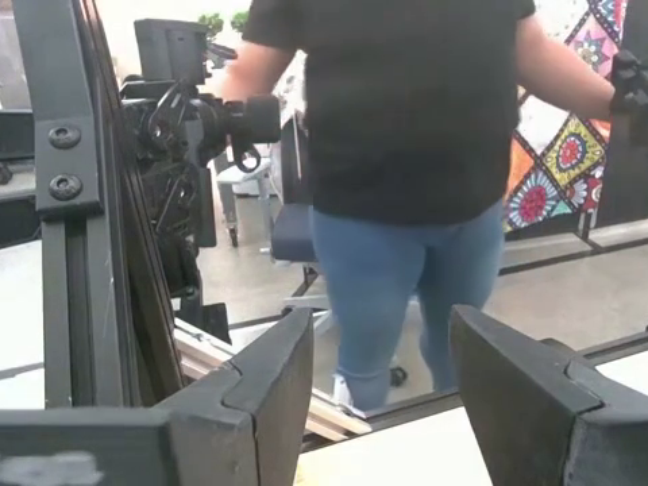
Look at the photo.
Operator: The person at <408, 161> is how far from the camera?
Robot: 26.6 in, roughly.
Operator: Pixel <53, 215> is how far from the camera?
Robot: 6.4 in, roughly.
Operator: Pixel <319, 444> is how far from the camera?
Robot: 11.2 in, roughly.
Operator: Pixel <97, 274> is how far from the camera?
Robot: 6.3 in, roughly.
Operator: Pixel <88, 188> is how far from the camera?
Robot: 6.5 in, roughly.
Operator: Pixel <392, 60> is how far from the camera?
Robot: 24.2 in, roughly.
